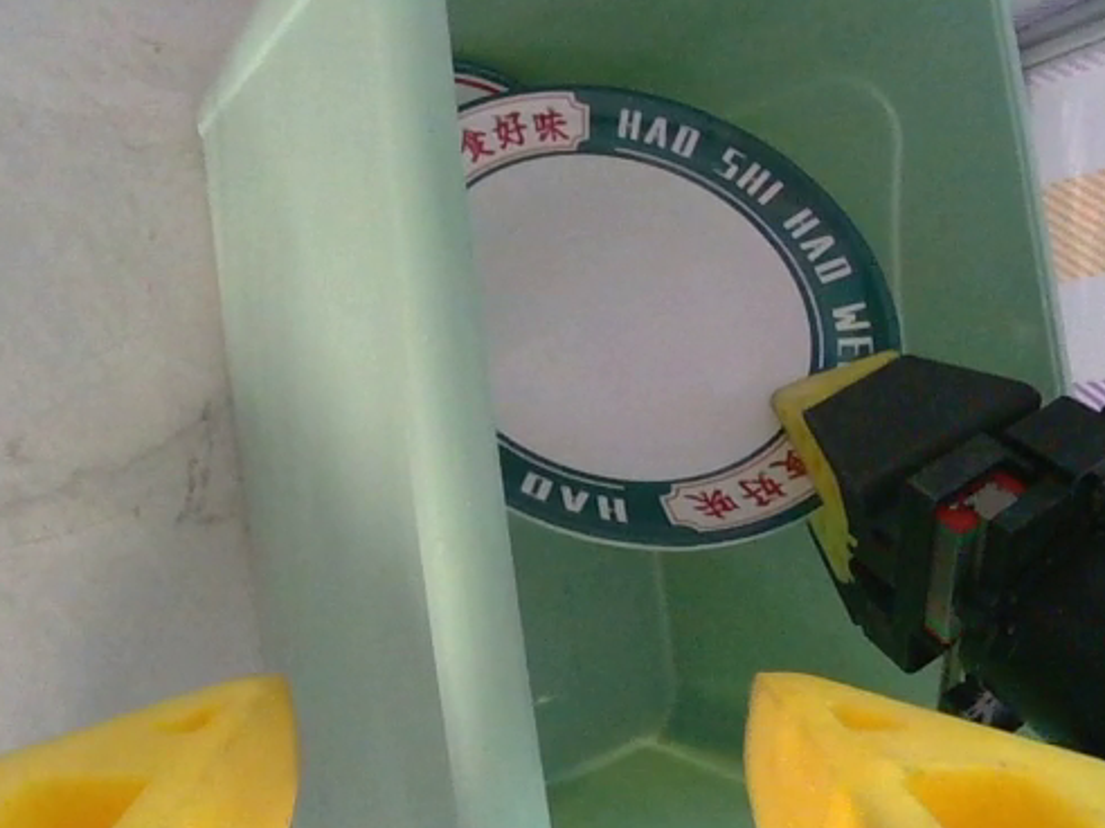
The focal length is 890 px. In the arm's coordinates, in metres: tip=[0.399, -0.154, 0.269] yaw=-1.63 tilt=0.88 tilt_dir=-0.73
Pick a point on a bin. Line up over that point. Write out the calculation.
Bin: at (523, 698)
Going straight down, the gripper lands at: (62, 612)
Error right in the picture ~ 0.043 m
Error up in the picture ~ -0.007 m
Picture right, in the arm's axes = (cos(yaw), sin(yaw)) = (cos(-1.63), sin(-1.63)) = (-0.059, -0.998)
Picture up, in the arm's axes = (-sin(yaw), cos(yaw)) = (0.998, -0.059)
Move = error right * picture right + error up * picture up = 0.043 * (-0.059, -0.998) + (-0.007) * (0.998, -0.059) = (-0.010, -0.043) m
Target = tip + move = (0.399, -0.154) + (-0.010, -0.043) = (0.389, -0.197) m
Distance to move = sqrt((-0.010)**2 + (-0.043)**2) = 0.044 m
Lined up to begin with (within 0.02 m)? 0.044 >= 0.02, so no
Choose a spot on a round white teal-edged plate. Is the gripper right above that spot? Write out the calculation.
Round white teal-edged plate: at (669, 273)
Going straight down, the gripper lands at: (62, 612)
Error right in the picture ~ 0.145 m
Error up in the picture ~ 0.108 m
Picture right, in the arm's axes = (cos(yaw), sin(yaw)) = (cos(-1.63), sin(-1.63)) = (-0.059, -0.998)
Picture up, in the arm's axes = (-sin(yaw), cos(yaw)) = (0.998, -0.059)
Move = error right * picture right + error up * picture up = 0.145 * (-0.059, -0.998) + 0.108 * (0.998, -0.059) = (0.099, -0.151) m
Target = tip + move = (0.399, -0.154) + (0.099, -0.151) = (0.498, -0.305) m
Distance to move = sqrt(0.099**2 + (-0.151)**2) = 0.181 m
Lined up (within 0.02 m)? 0.181 >= 0.02, so no
